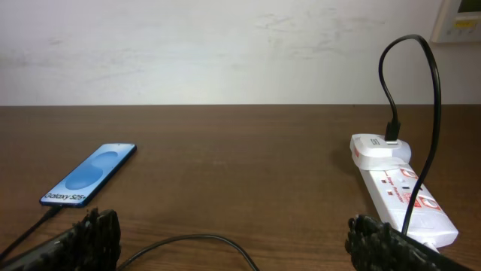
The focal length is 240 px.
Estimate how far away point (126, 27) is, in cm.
57.5
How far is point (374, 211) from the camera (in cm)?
31.2
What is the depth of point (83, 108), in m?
0.673
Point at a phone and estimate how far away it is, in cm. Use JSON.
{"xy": [74, 191], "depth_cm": 36.3}
